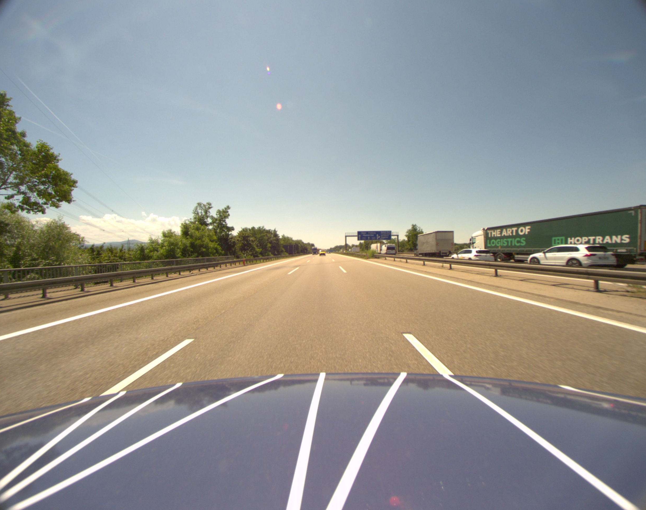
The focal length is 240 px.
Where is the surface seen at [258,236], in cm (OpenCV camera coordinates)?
(-1558, -451, 5722)

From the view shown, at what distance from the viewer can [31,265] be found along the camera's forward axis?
12.3m

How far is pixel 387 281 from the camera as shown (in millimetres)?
11596

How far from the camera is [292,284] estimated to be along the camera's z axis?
467 inches

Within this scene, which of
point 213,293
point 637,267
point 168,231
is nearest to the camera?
point 213,293

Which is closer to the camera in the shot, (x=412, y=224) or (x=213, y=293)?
(x=213, y=293)

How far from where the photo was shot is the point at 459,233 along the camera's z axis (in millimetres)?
30100

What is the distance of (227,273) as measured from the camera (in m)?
18.7

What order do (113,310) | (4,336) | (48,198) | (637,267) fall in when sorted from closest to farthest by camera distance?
1. (4,336)
2. (113,310)
3. (637,267)
4. (48,198)

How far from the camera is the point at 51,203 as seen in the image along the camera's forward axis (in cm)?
1712

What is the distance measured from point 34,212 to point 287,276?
59.4 ft

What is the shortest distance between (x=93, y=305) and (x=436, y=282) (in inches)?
523

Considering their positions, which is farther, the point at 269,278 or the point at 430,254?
the point at 430,254

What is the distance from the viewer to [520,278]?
11.1 metres

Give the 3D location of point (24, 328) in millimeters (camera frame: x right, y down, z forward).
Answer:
(-7071, 1745, 5653)

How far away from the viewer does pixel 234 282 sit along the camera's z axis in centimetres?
1323

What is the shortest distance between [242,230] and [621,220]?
62.6 metres

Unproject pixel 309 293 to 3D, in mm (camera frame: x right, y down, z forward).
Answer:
(-545, 1498, 9221)

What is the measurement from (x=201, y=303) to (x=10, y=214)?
76.4ft

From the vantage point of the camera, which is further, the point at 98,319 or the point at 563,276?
the point at 563,276

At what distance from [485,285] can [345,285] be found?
5594mm

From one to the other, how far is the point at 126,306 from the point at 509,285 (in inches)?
535

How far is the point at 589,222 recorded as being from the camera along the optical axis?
673 inches
